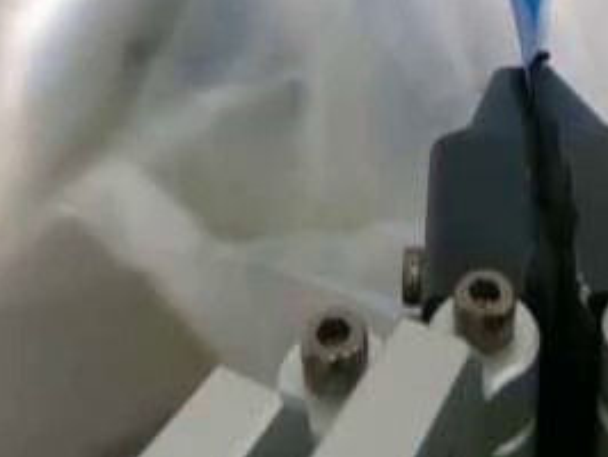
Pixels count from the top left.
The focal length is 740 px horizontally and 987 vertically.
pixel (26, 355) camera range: 33.9 centimetres
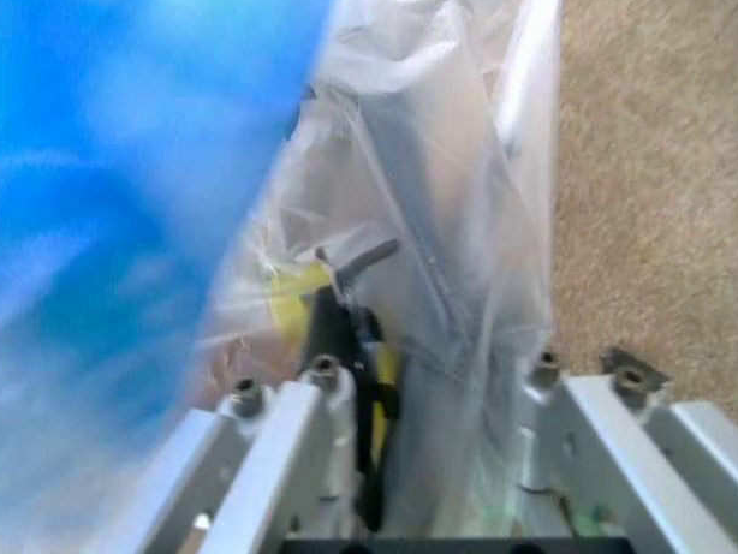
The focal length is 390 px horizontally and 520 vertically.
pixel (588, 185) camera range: 33.2 centimetres
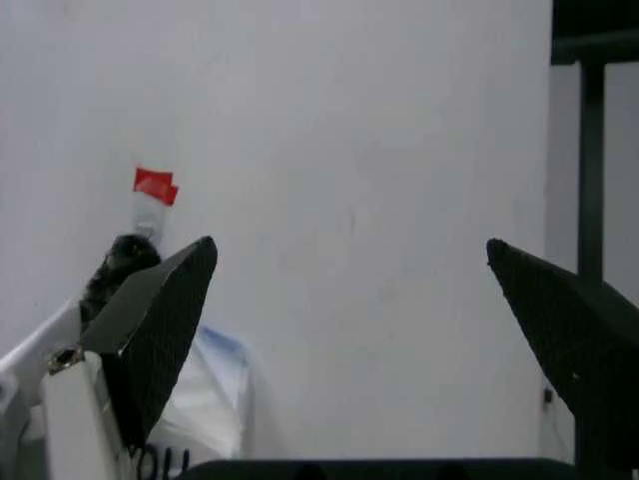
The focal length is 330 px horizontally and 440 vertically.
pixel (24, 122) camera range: 44.1 centimetres
